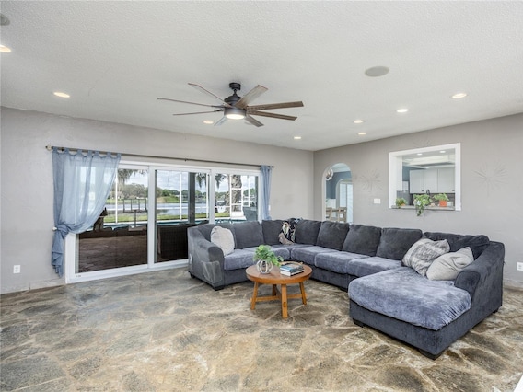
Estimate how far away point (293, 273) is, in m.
3.518
